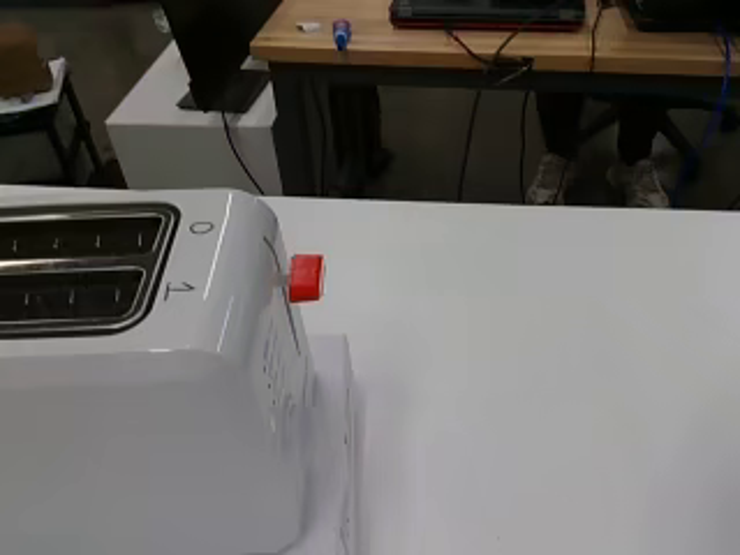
- Does the white two-slot toaster near (128, 382) appear closer to the camera than the red lever near (306, 278) in this picture? Answer yes or no.
= yes
- How far does the camera sit from the spot at pixel (186, 512) in mm? Number only.
= 406
- quick check: the spot at pixel (472, 537) or the spot at pixel (176, 153) closer to cam?
= spot at pixel (472, 537)
- Tell me whether the spot at pixel (255, 385) is closer to the camera than the spot at pixel (623, 354). Answer yes or no.
= yes
- Need to know the nearer one: the spot at pixel (320, 502) or the spot at pixel (176, 98).
= spot at pixel (320, 502)
- What's the 3D distance the spot at pixel (255, 385) to the spot at pixel (176, 98) in mm? Number only.
= 1384
